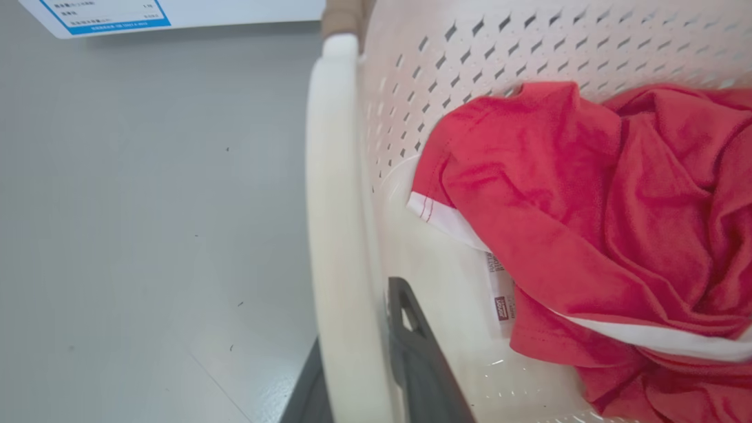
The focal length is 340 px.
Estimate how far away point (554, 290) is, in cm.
17.3
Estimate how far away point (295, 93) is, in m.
0.22
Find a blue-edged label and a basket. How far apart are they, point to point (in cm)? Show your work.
Blue-edged label: at (87, 18), depth ~ 17.9 cm
Basket: at (441, 52), depth ~ 14.5 cm
Offset in the image plane ~ 19.5 cm
Depth offset = 17.9 - 14.5 = 3.4 cm
Straight-line distance = sqrt(offset in the image plane**2 + depth offset**2) = sqrt(19.5**2 + 3.4**2) = 19.8 cm
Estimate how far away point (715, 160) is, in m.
0.17
